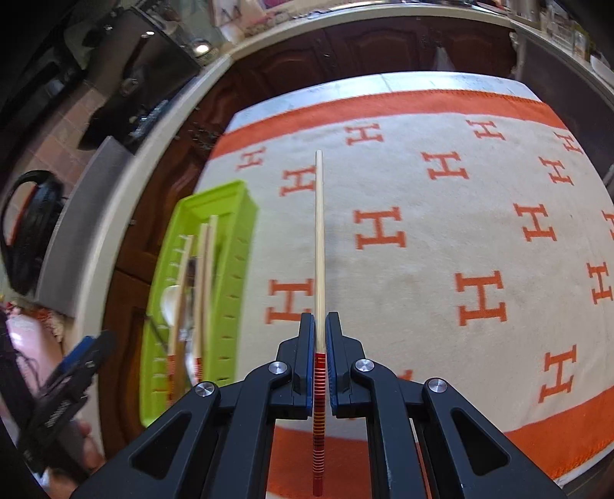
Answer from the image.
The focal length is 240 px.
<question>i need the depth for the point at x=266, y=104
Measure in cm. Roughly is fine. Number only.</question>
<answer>42</answer>
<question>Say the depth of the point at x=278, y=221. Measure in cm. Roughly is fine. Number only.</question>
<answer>27</answer>
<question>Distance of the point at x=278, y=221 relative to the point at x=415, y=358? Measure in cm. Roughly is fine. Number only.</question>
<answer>20</answer>
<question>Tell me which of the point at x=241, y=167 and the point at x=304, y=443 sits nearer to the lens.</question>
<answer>point at x=304, y=443</answer>
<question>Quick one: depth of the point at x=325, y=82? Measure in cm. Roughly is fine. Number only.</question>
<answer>71</answer>
